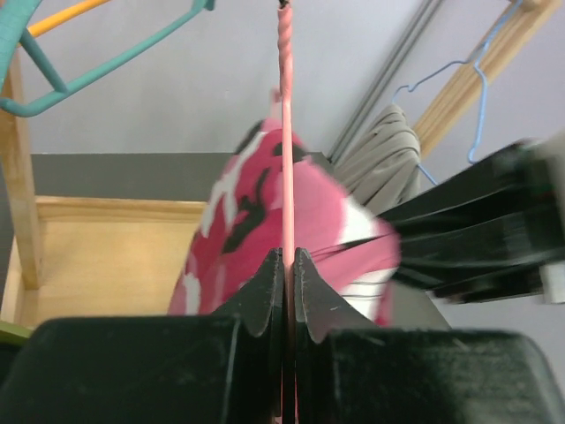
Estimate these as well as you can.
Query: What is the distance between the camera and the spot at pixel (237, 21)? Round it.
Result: That's 64 cm.
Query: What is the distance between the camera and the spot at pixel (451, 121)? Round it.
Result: That's 49 cm.
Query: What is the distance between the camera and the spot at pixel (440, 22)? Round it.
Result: That's 80 cm.
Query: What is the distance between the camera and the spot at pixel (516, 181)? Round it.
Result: That's 16 cm.
